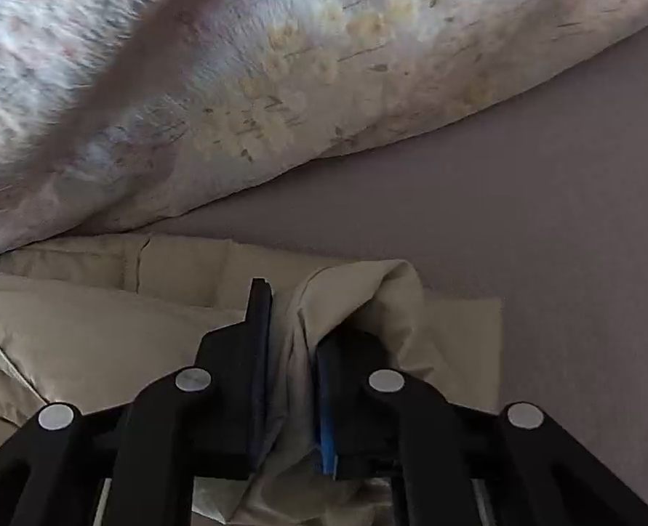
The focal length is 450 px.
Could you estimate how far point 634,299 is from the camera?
0.140m

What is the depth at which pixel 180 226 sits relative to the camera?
204mm

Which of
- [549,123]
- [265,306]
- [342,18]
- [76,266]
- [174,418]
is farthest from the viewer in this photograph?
[76,266]

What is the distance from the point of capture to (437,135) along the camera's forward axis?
17.4cm

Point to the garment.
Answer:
[462, 349]

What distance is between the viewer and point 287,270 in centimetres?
17.6

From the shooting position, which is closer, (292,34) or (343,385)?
(343,385)

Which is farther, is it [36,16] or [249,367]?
[36,16]

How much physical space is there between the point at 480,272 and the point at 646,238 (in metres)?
0.071

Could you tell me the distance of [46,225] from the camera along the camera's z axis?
181mm

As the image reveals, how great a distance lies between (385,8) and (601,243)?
0.388 ft

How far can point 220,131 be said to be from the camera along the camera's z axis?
0.170 metres

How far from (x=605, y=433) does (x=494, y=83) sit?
0.145 metres

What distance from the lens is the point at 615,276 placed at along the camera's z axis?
14.4 centimetres

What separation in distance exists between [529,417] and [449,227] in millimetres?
107

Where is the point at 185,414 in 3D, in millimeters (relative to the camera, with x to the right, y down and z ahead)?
(-22, 26, 70)

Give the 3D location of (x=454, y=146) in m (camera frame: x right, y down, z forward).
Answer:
(0.054, -0.046, 0.172)

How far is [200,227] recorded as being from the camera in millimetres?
202
